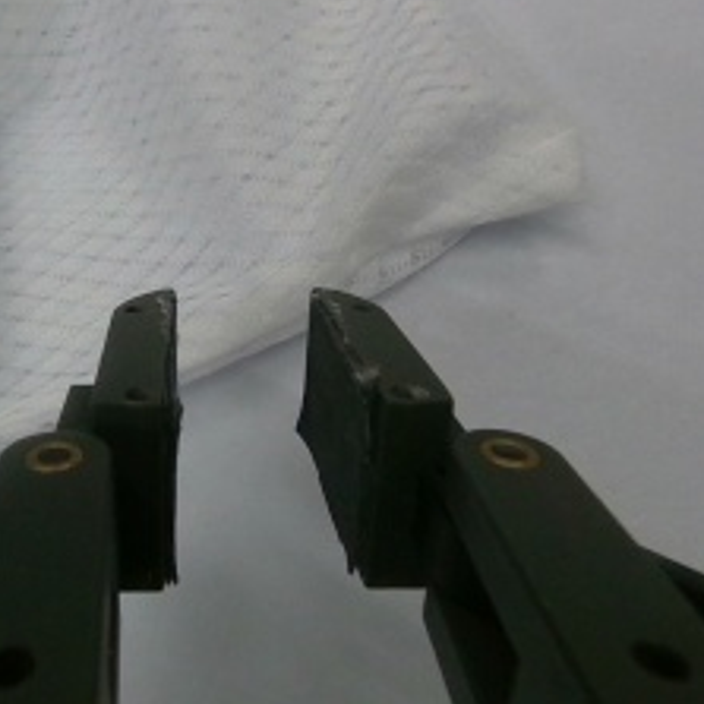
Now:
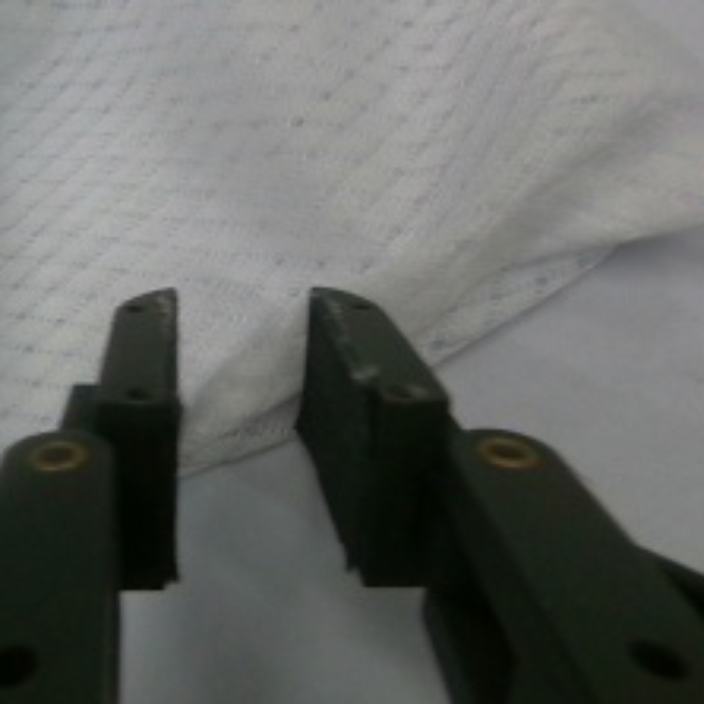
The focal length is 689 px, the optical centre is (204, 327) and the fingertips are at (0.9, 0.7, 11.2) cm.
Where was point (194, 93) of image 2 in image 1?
[150, 112]
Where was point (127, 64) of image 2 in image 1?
[104, 94]
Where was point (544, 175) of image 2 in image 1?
[412, 167]
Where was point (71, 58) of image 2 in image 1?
[65, 94]
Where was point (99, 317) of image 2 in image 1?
[79, 296]
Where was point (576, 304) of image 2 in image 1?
[443, 275]
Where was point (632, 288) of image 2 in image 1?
[486, 260]
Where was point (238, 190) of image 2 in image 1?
[182, 187]
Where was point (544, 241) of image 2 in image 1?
[417, 226]
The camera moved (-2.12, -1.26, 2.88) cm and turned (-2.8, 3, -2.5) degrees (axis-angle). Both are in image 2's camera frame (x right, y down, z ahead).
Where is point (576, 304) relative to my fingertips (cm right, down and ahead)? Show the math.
Match in image 1: (443, 275)
Lens distortion: small
Without the rotation = (443, 275) rotated by (2.8, -3, 2.5) degrees = (407, 252)
Disparity in x = 407 - 576 = -169 px
Pixels from centre = 407 - 204 = 203 px
Depth = (focal length · move right - pixels from centre · move ahead) / disparity = (689 · (-2.12) - 203 · 2.88) / (-169) = (-1460.68 - 584.64) / (-169) = -2045.32 / (-169) = 12.1 cm
Right of the camera = (x - centre x) · depth / focal length = (576 - 204) · 12.1 / 689 = 6.5 cm
Down from the camera = (y - centre y) · depth / focal length = (304 - 327) · 12.1 / 689 = -0.4 cm
Offset = (right, down, depth) - fingertips = (6.5, -0.4, 12.1) - (0.9, 0.7, 11.2) = (5.6, -1.1, 0.9) cm
Would closing now pinch that exact spot? no
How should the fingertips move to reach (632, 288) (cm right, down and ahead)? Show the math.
Match in image 1: (486, 260)
Lens distortion: small
Without the rotation = (486, 260) rotated by (2.8, -3, 2.5) degrees = (449, 239)
Disparity in x = 449 - 632 = -183 px
Pixels from centre = 449 - 204 = 245 px
Depth = (focal length · move right - pixels from centre · move ahead) / disparity = (689 · (-2.12) - 245 · 2.88) / (-183) = (-1460.68 - 705.6) / (-183) = -2166.28 / (-183) = 11.8 cm
Right of the camera = (x - centre x) · depth / focal length = (632 - 204) · 11.8 / 689 = 7.3 cm
Down from the camera = (y - centre y) · depth / focal length = (288 - 327) · 11.8 / 689 = -0.7 cm
Offset = (right, down, depth) - fingertips = (7.3, -0.7, 11.8) - (0.9, 0.7, 11.2) = (6.4, -1.4, 0.6) cm
Would closing now pinch that exact spot? no
